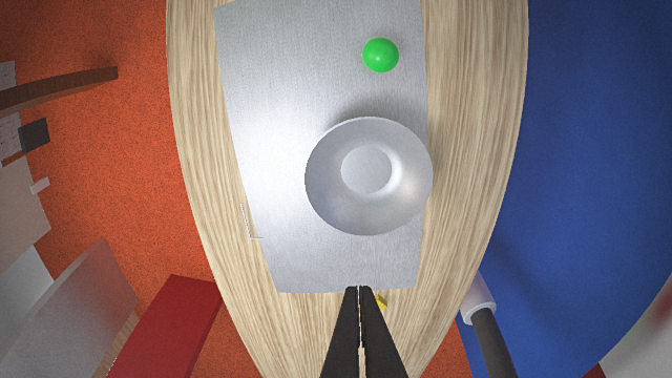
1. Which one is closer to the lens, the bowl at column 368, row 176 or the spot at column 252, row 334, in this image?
the bowl at column 368, row 176
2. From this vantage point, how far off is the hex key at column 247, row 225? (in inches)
16.8in
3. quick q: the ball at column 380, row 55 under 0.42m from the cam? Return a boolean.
true
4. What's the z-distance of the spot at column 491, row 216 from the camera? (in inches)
15.8in
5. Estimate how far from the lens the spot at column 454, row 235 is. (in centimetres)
42.2cm
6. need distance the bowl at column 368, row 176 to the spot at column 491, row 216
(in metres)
0.246m
